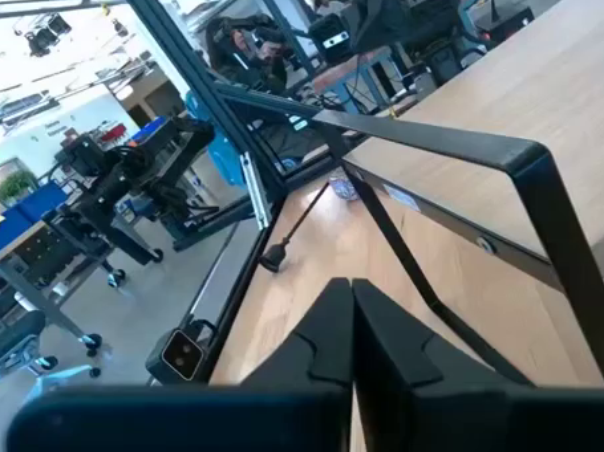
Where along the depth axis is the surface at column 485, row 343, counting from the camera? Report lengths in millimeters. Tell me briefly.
The surface at column 485, row 343 appears at a camera distance of 285 millimeters.
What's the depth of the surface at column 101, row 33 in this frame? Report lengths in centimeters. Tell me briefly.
From the viewpoint of this photo, the surface at column 101, row 33 is 397.5 centimeters away.
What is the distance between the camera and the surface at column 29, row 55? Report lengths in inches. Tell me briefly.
The surface at column 29, row 55 is at a depth of 149.8 inches.
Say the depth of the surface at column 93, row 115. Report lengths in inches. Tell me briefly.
Measured from the camera, the surface at column 93, row 115 is 160.2 inches away.
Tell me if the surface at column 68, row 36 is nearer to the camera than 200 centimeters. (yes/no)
no
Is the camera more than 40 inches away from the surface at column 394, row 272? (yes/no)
no
